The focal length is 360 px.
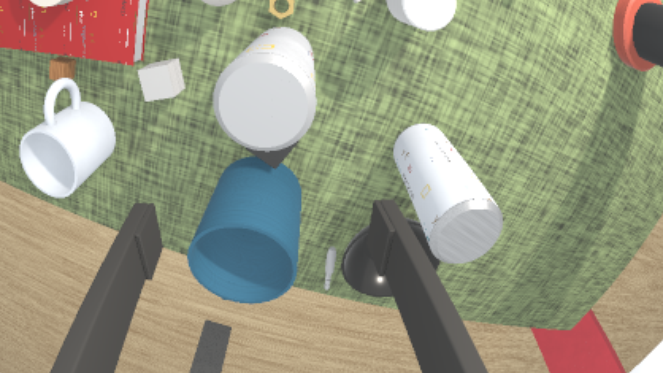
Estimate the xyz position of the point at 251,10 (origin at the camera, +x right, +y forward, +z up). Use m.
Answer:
(-0.062, 0.262, 0.144)

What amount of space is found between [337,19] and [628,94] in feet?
1.173

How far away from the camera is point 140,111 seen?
0.986ft

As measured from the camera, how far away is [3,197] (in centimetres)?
122.8

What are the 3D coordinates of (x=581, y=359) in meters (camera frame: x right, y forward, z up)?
(0.991, 1.050, -0.671)

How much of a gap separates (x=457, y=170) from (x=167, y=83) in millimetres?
235

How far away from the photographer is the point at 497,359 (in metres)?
1.990

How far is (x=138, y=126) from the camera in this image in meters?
0.308

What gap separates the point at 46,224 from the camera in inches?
51.73

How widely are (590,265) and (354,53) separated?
1.595 feet

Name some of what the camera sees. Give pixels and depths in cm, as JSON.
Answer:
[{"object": "mug", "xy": [245, 251], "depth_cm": 33.5}, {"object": "block", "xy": [160, 80], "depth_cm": 25.9}, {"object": "cylinder", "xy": [422, 0], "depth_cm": 21.7}, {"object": "nut", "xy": [275, 11], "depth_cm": 25.5}, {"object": "can", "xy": [268, 91], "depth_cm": 16.6}]

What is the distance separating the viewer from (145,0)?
244mm

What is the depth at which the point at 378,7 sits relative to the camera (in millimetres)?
267

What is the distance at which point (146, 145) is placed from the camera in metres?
0.319

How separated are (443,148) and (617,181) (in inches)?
12.51
